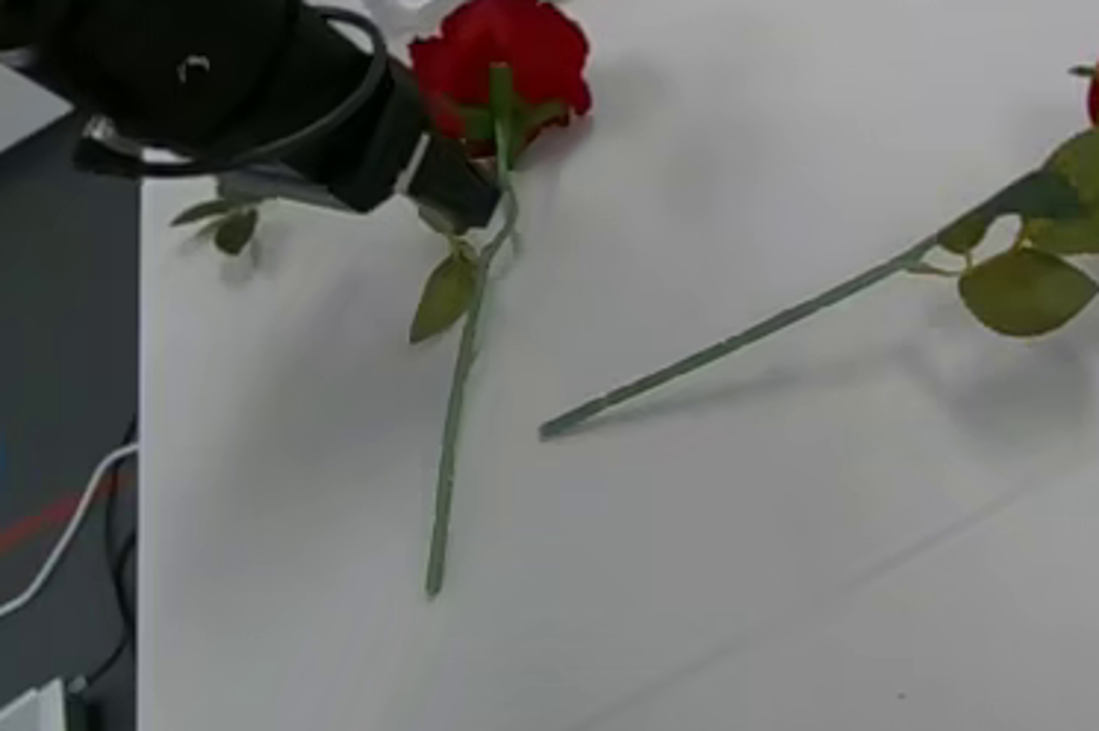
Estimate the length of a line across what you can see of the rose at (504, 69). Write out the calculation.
True size ~ 7.6 cm
Endpoints: (467, 2), (539, 131)
Size in pixels = sqrt((539 - 467)**2 + (131 - 2)**2) = 148 px
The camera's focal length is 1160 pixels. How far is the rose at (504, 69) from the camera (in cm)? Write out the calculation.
Depth = focal length * true size / size in pixels = 1160 * 7.6 / 148 = 59.6 cm
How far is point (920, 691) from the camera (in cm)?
36.0
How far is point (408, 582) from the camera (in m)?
0.47
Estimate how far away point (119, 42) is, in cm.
40.1
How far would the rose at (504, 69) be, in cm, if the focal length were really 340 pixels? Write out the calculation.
Depth = focal length * true size / size in pixels = 340 * 7.6 / 148 = 17.5 cm
